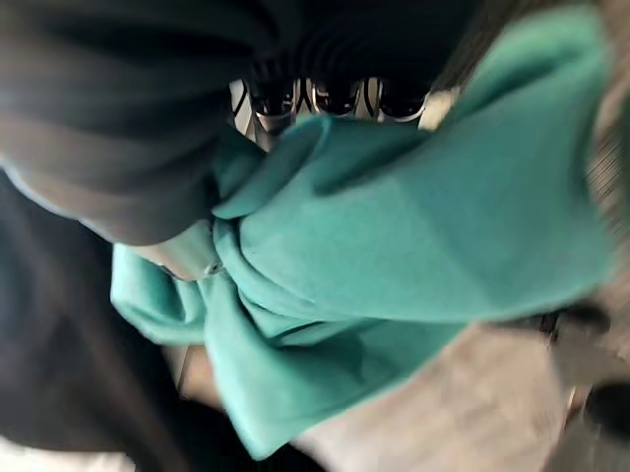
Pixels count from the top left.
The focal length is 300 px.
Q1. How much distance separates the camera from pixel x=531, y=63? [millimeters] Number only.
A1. 66

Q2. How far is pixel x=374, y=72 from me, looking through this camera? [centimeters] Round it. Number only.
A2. 8

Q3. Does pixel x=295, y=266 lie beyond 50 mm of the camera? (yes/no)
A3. yes

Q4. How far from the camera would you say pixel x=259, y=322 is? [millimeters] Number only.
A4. 101

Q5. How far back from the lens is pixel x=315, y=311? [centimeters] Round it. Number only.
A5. 9

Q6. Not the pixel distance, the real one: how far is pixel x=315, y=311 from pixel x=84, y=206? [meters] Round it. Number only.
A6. 0.07

